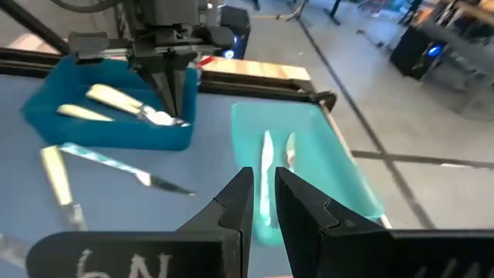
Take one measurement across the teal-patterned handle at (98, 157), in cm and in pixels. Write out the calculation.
Real span: about 14.1 cm
Opposite edges: (62, 145), (142, 172)
Apparent span = sqrt((142 - 62)^2 + (172 - 145)^2) = 84 px
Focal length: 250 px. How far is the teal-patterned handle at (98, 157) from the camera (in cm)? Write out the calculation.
Distance = focal length * real span / apparent span = 250 * 14.1 / 84 = 42.0 cm
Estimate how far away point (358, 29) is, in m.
4.12
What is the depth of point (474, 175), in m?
1.91
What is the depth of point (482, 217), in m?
1.62
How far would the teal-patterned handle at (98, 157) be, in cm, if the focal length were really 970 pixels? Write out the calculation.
Distance = focal length * real span / apparent span = 970 * 14.1 / 84 = 162.8 cm
